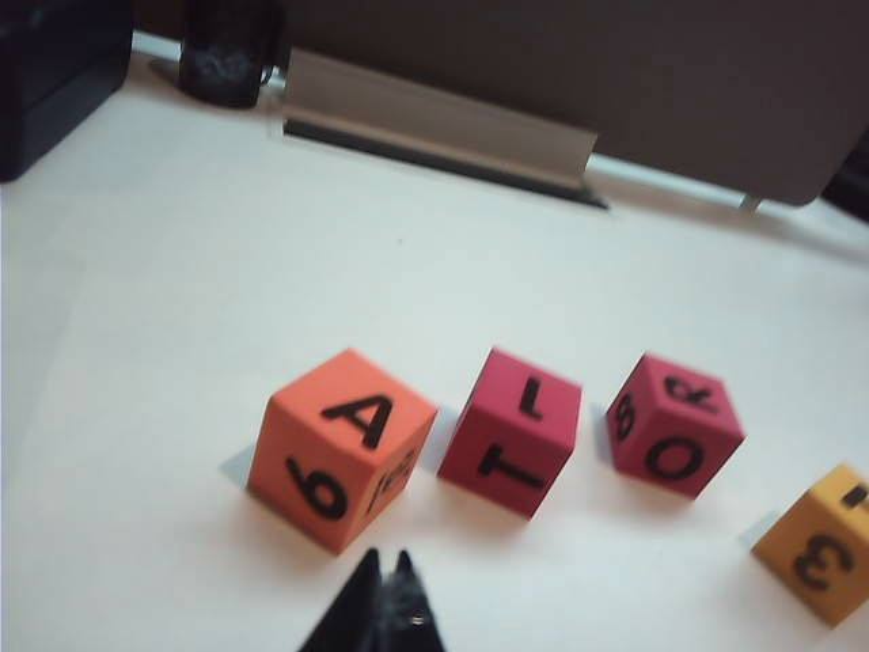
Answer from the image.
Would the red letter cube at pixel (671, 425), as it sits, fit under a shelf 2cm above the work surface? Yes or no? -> no
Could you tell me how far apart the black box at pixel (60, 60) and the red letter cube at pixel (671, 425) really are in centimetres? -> Just about 43.6cm.
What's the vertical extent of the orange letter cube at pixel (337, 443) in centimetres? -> Its top is 5.3cm up.
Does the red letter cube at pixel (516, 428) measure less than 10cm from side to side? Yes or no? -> yes
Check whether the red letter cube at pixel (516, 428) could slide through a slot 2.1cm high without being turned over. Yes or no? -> no
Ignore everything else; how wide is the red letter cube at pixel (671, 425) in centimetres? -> Somewhere near 7.1cm.
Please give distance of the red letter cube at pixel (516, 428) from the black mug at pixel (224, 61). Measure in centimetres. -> roughly 47.6cm
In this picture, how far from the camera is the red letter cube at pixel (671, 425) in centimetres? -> Roughly 32.5cm from the viewpoint.
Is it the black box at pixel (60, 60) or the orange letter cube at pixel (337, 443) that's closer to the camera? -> Going with the orange letter cube.
